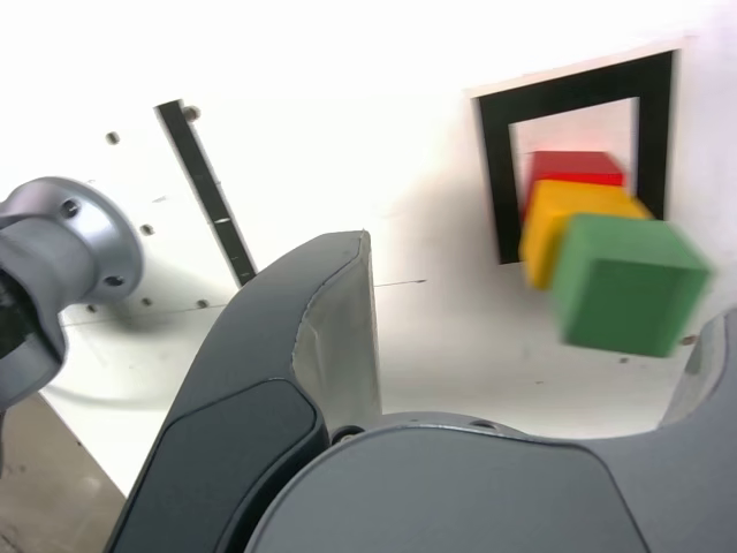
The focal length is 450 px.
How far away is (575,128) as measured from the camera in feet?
0.798

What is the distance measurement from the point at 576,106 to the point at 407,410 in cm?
25.9

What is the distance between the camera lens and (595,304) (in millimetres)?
151

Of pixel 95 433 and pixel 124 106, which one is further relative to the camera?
pixel 95 433

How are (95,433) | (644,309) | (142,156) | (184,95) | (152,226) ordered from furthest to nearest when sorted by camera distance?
(95,433) → (152,226) → (142,156) → (184,95) → (644,309)

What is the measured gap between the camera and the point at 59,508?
7.279 feet

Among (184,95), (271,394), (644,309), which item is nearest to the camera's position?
(271,394)

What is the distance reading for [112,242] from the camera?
1.065 feet

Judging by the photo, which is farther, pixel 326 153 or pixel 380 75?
pixel 326 153

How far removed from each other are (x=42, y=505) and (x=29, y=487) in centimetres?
13.8

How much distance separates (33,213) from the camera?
312 mm

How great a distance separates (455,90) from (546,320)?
0.543 ft

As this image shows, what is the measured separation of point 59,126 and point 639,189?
368 mm

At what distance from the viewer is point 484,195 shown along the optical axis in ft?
0.890

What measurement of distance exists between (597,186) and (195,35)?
23.1 cm

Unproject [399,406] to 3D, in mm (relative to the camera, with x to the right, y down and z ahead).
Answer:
(29, 108, 378)

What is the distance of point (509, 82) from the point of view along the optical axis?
23.7 centimetres

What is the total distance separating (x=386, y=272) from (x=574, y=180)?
5.34 inches

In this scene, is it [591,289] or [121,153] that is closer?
[591,289]

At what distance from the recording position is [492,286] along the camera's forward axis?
30.3 centimetres

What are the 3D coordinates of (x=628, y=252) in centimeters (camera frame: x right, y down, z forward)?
(8.6, -0.8, 14.6)

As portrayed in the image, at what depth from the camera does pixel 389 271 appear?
12.25 inches

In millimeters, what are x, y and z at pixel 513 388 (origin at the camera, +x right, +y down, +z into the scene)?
(114, 86, 346)
